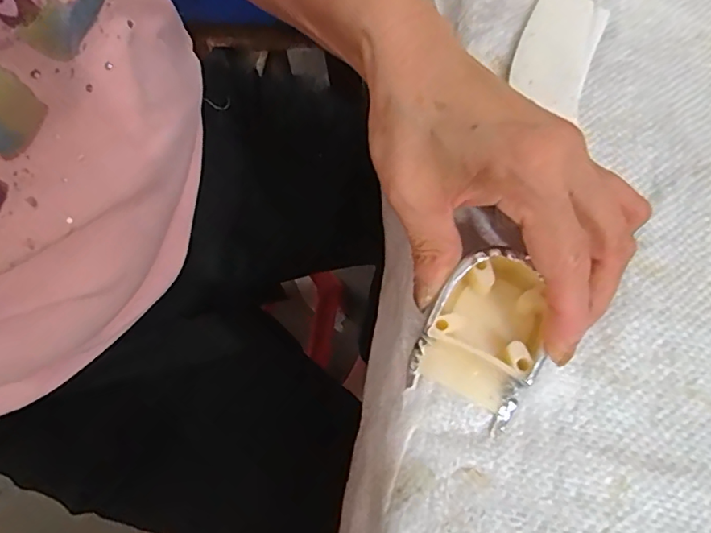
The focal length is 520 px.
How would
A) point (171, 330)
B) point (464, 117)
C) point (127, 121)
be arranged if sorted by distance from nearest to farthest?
point (464, 117) < point (127, 121) < point (171, 330)

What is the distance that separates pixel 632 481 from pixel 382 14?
204mm

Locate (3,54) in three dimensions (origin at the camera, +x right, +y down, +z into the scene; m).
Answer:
(-0.126, -0.076, 0.181)

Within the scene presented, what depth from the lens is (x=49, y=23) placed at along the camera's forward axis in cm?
18.8

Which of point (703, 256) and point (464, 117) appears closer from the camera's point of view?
point (464, 117)

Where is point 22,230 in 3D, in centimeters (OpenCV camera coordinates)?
(-13.5, -1.5, 20.5)

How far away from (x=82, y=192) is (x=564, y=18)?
10.42 inches

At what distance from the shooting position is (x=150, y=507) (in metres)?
0.352

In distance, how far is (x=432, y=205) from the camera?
0.207m

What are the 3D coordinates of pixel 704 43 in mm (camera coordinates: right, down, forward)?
(188, -121, 293)

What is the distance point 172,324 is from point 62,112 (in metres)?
0.175

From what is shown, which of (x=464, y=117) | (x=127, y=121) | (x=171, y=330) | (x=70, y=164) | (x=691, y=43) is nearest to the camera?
(x=464, y=117)

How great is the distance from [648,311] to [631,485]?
7.1cm

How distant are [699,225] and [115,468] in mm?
366

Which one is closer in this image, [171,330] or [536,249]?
[536,249]

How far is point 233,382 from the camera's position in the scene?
14.54 inches

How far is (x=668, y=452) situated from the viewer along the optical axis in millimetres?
209

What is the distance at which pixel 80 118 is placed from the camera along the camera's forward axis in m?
0.228

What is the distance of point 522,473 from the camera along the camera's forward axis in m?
0.206

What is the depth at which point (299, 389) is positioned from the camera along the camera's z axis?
379mm

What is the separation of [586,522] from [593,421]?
3.8 cm

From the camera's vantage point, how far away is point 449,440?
212mm

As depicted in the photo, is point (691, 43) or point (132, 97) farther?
point (691, 43)
